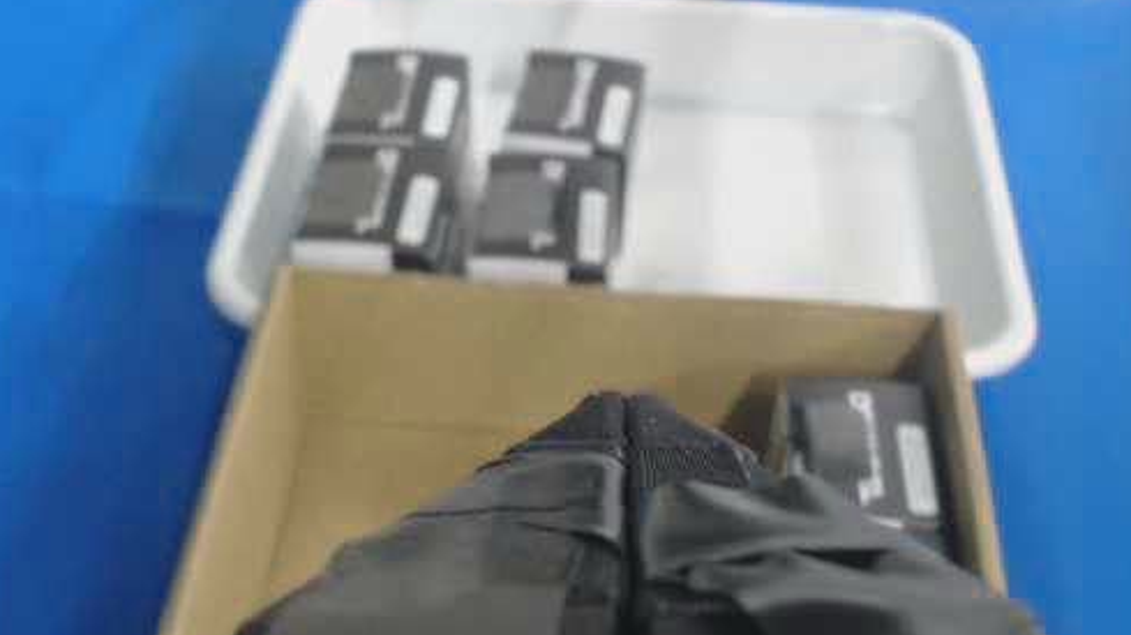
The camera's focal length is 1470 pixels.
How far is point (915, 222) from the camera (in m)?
0.617
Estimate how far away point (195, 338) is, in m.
0.540
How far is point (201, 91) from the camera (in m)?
0.650
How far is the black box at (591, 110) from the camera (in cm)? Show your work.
Physical size ≈ 4.8 cm
Edges: (519, 92), (635, 122)
Apparent size = √((635 − 519)² + (122 − 92)²) = 120 px
Depth = focal length × physical size / apparent size = 1470 × 4.8 / 120 = 58.8 cm
